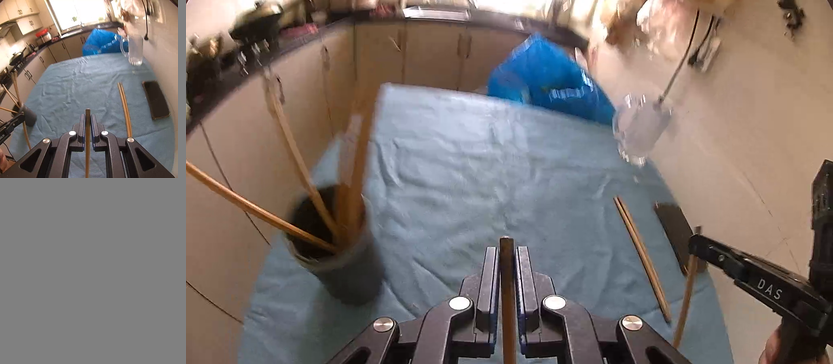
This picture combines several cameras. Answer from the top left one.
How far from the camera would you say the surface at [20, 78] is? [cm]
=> It's roughly 84.9 centimetres from the lens.
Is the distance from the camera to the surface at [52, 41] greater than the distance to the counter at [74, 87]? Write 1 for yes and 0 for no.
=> 1
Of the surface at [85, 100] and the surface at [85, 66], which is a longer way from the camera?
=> I think the surface at [85, 66].
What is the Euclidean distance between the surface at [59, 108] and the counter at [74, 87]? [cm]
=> About 11.5 centimetres, straight-line.
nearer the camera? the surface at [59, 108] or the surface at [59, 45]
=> The surface at [59, 108] sits closer.
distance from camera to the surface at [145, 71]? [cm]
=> Roughly 33.1 centimetres.
